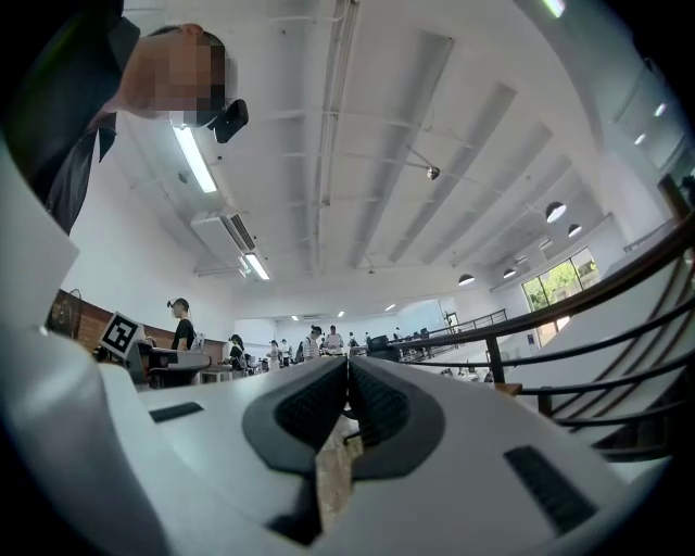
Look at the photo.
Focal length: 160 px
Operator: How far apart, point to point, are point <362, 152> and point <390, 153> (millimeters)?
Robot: About 482 mm.
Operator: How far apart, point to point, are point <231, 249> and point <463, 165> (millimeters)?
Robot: About 4600 mm.
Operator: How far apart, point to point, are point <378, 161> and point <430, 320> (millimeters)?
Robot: About 5565 mm.
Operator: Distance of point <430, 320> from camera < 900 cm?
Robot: yep
